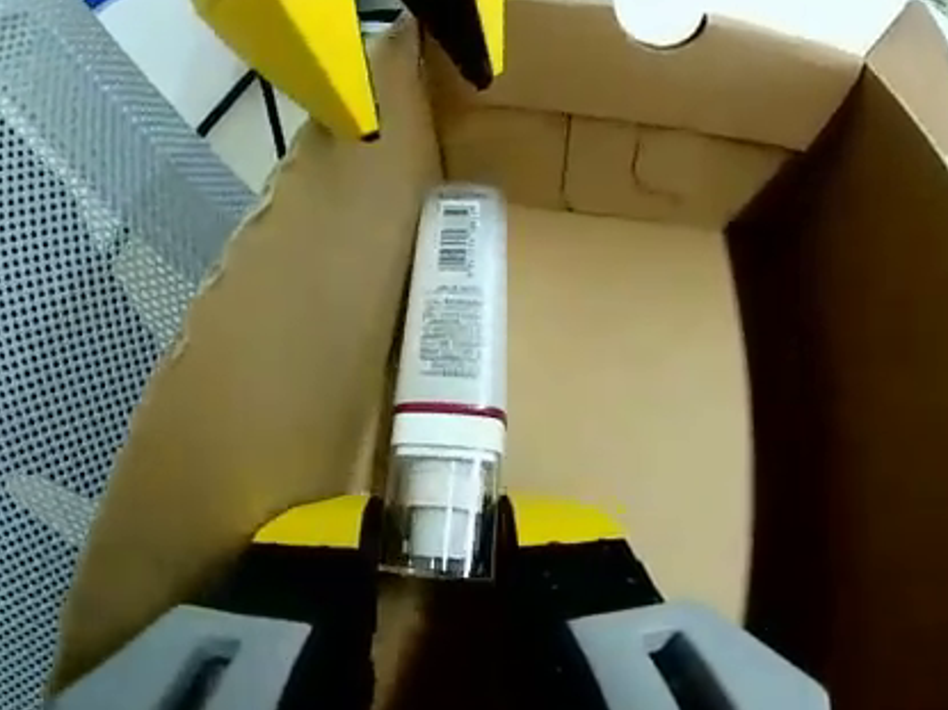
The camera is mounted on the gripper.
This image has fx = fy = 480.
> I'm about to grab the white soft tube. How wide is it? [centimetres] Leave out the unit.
2.7
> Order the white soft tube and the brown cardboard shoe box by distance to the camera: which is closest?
white soft tube
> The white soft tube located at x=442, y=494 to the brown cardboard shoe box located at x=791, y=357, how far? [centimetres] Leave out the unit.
12.7
